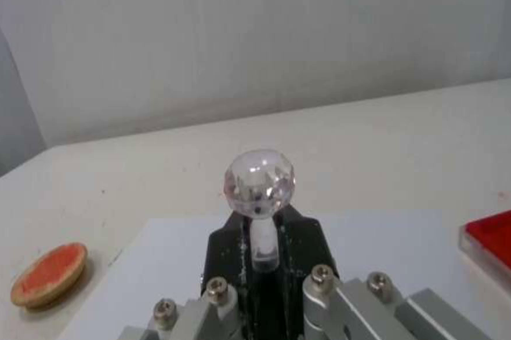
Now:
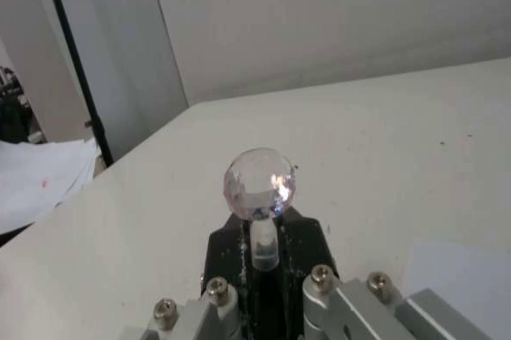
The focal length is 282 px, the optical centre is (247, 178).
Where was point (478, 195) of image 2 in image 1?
[189, 168]
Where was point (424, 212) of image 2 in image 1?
[161, 179]
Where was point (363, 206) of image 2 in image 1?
[133, 181]
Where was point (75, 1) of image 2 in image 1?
out of view
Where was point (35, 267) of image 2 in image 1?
out of view
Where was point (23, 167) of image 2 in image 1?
out of view
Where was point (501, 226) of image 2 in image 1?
[187, 180]
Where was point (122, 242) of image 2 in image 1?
out of view
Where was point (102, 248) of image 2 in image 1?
out of view
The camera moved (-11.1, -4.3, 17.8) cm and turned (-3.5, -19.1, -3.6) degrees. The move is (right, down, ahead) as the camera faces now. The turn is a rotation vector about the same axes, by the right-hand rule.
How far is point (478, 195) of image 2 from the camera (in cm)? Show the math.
Same point in image 1: (189, 168)
Lens distortion: small
Corrected for the turn = (189, 168) rotated by (3.5, 19.1, 3.6) degrees = (285, 150)
Disparity in x = 285 - 478 = -193 px
Pixels from centre = 285 - 247 = 38 px
Depth = (focal length × move right - pixels from centre × move ahead) / disparity = (282 × (-11.1) - 38 × 17.8) / (-193) = (-3130.2 - 676.4) / (-193) = -3806.6 / (-193) = 19.7 cm
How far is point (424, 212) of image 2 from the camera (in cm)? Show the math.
Same point in image 1: (161, 179)
Lens distortion: small, but non-square pixels can throw off triangulation
Depth ≈ 19.7 cm
